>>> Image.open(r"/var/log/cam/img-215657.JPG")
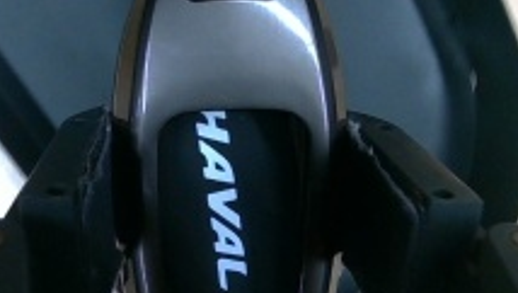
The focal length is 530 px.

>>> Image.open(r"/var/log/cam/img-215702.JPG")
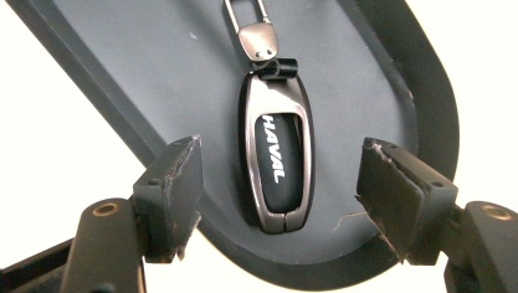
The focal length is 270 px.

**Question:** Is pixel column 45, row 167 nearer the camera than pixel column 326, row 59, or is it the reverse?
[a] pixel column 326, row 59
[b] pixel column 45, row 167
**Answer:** b

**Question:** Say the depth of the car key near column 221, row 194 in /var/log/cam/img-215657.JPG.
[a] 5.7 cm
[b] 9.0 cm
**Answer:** b

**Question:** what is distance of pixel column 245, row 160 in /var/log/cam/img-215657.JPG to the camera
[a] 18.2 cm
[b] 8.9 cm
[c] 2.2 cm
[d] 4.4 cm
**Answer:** b

